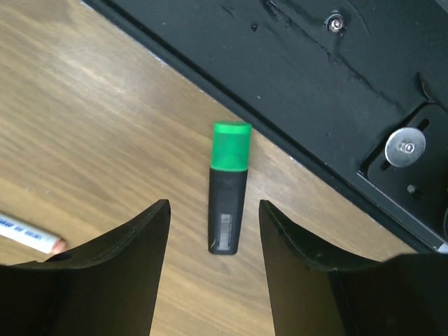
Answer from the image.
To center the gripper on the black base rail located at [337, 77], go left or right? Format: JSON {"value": "right"}
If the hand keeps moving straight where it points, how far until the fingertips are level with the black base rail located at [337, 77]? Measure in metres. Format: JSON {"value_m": 0.09}
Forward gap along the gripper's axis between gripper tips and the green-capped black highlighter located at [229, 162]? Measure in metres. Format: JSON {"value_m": 0.04}
